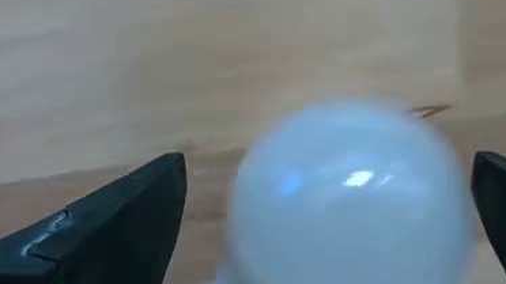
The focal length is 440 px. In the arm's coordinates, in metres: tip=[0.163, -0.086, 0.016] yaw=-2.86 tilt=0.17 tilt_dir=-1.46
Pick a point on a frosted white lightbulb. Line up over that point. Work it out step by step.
Frosted white lightbulb: pixel (347, 216)
Where the gripper would land: (321, 139)
Offset right in the image ≈ 0.007 m
Offset up in the image ≈ -0.022 m
Image right, in the arm's axes = (cos(yaw), sin(yaw)) = (cos(-2.86), sin(-2.86)) = (-0.961, -0.278)
Image up, in the arm's axes = (-sin(yaw), cos(yaw)) = (0.278, -0.961)
Move = offset right × image right + offset up × image up = 0.007 × (-0.961, -0.278) + (-0.022) × (0.278, -0.961) = (-0.013, 0.019) m
New position = tip + move = (0.163, -0.086) + (-0.013, 0.019) = (0.150, -0.067) m
Distance to move = √((-0.013)² + 0.019²) = 0.023 m
Lined up to begin with (within 0.02 m)? 0.023 ≥ 0.02, so no
